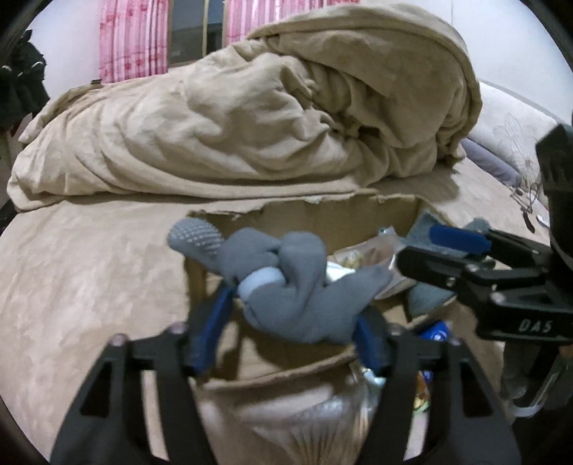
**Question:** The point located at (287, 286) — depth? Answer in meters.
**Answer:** 0.103 m

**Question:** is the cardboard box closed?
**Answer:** no, its top is open.

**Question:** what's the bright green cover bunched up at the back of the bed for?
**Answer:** the bunched-up cover is beige, not bright green, and the photo doesn't show what it's for.

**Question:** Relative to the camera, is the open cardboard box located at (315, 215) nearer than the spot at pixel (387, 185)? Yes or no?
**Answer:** yes

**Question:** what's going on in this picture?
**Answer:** a black gripper is in front of an open cardboard box with a blurry grey soft item and other things in it, on a beige bed with a bunched-up cover behind.

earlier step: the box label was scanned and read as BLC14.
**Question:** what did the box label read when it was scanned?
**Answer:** it read BLC14

